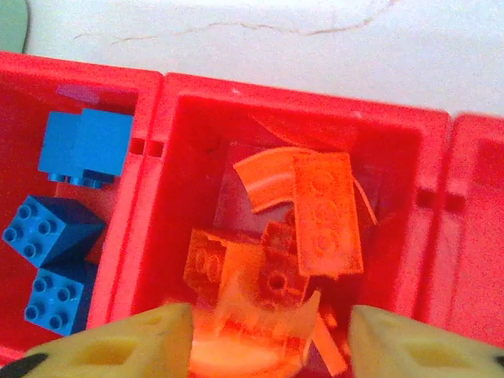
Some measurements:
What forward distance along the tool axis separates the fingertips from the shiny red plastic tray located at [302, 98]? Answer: 7.0 cm or so.
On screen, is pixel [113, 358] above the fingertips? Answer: No.
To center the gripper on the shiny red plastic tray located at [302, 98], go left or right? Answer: Confirmed: right.
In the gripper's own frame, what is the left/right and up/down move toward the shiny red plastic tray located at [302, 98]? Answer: Move 1.2 cm right and 5.0 cm up.
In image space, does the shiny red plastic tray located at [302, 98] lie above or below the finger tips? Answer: The shiny red plastic tray located at [302, 98] appears above the finger tips in the photo.
